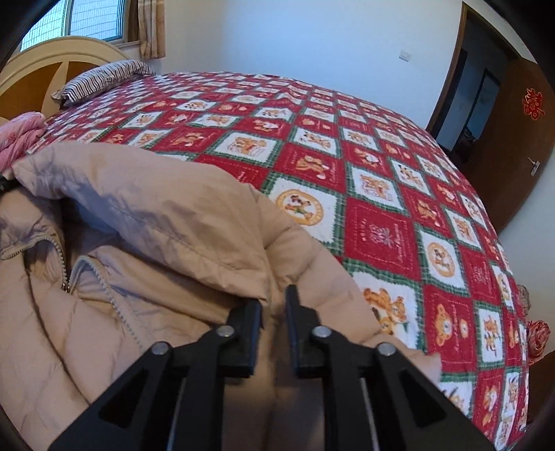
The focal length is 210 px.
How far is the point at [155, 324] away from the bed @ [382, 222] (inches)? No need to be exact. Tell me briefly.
roughly 10 inches
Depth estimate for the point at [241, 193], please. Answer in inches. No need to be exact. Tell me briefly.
Close to 5 inches.
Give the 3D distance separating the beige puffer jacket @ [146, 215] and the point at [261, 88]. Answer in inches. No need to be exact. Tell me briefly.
Approximately 28 inches.
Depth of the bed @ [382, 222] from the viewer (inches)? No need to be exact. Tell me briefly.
9 inches or so.
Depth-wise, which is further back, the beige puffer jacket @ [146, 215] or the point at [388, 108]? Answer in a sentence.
It would be the point at [388, 108].
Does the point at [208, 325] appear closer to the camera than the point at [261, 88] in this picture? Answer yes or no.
yes
